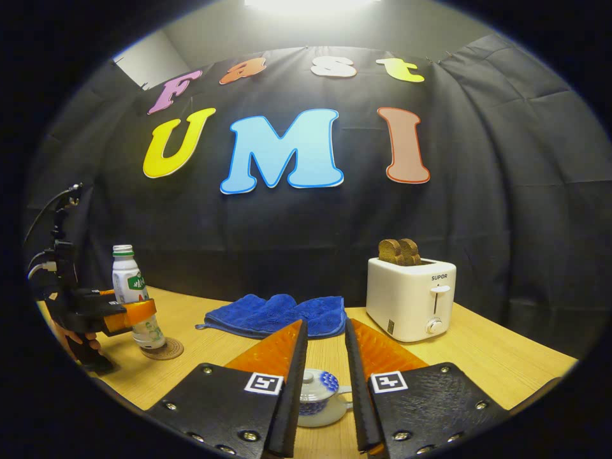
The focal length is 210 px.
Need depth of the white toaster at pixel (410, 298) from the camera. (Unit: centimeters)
29.1 centimeters.

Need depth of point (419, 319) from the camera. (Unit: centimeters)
28.1 centimeters.

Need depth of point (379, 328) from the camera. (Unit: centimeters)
38.3 centimeters.

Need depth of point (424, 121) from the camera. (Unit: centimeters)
54.0 centimeters.

